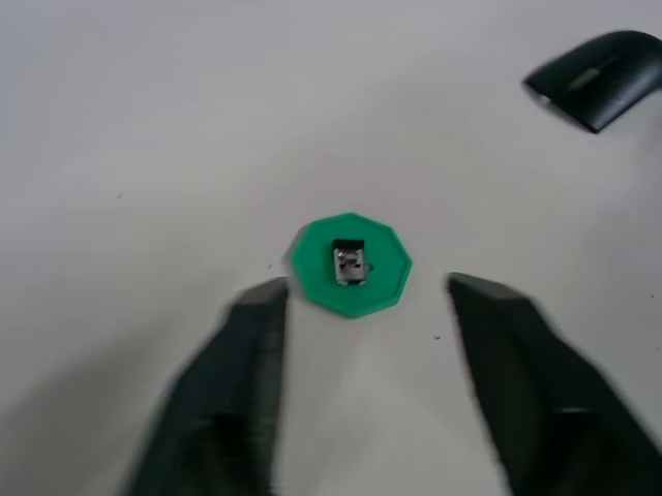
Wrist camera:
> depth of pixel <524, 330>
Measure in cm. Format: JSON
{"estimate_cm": 7.0}
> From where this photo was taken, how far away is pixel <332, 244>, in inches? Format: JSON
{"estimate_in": 6.8}
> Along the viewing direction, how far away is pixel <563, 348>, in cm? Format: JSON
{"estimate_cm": 6.6}
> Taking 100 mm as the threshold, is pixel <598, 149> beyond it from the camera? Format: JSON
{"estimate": true}
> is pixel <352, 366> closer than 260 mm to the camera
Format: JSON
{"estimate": true}
